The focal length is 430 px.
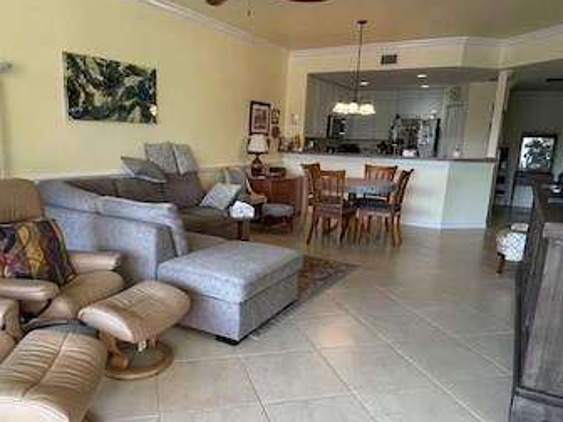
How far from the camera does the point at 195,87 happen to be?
17.7 ft

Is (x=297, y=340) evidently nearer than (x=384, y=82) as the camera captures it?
Yes

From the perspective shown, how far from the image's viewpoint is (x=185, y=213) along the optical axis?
4510 mm

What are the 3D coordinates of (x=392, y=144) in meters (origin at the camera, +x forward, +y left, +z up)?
(9.43, -2.28, 1.36)

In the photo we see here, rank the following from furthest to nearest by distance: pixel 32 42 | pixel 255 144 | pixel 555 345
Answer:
pixel 255 144 > pixel 32 42 > pixel 555 345

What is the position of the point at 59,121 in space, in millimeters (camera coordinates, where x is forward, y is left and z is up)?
(3782, 2030, 807)

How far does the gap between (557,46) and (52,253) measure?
6.30 meters

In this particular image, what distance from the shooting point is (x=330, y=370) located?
8.02 ft

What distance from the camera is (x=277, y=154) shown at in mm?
7422

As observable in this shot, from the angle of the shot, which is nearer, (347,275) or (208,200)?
(347,275)

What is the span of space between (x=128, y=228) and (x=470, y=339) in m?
2.44

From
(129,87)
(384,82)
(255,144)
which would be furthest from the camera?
(384,82)

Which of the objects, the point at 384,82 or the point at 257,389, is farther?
the point at 384,82

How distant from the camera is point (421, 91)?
9022mm

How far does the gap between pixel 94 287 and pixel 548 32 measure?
6.23 m

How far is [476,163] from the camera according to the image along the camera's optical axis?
6.56m

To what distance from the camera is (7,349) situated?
1.79 metres

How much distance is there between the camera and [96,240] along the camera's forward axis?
3.11m

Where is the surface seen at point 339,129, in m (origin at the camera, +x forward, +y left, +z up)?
(9.26, -1.15, 1.66)

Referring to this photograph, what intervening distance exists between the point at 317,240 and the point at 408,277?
1.54 metres

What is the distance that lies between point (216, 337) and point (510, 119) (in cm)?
930

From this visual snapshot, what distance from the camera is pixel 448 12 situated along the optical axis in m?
5.09

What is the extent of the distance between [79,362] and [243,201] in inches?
141
